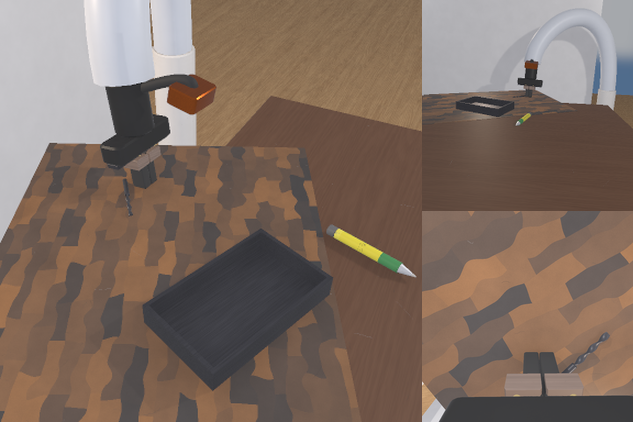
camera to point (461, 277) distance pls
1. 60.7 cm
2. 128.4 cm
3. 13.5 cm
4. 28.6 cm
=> 3
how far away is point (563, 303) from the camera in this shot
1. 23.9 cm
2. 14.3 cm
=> 2
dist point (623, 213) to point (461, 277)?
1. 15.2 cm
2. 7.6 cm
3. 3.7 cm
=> 1
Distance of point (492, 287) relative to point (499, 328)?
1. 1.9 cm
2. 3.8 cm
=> 2
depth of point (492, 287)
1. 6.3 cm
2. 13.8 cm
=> 2
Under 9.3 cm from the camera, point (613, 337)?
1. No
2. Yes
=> 1
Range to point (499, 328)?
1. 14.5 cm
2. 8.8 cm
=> 1
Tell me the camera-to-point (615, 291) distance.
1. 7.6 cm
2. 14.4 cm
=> 2
